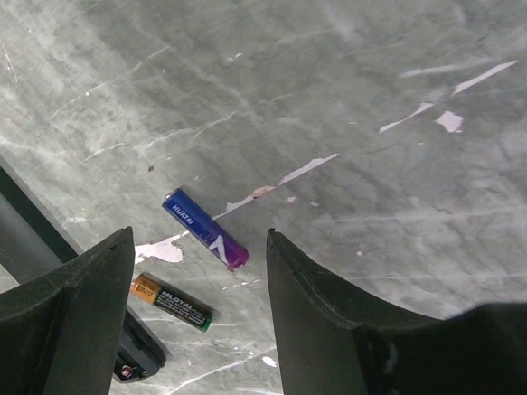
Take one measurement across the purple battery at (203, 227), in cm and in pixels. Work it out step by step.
Real size ≈ 4.3 cm
Edges: (168, 194), (243, 264)
Size in the image = √((243 - 168)² + (264 - 194)²) = 103 px
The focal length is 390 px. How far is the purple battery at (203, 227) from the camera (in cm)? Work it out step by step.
Depth = focal length · real size / size in the image = 390 · 4.3 / 103 = 16.3 cm
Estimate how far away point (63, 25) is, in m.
0.147
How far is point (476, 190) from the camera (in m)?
0.137
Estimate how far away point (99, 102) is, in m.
0.158
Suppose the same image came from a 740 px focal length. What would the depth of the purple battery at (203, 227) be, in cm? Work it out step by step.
Depth = focal length · real size / size in the image = 740 · 4.3 / 103 = 30.9 cm
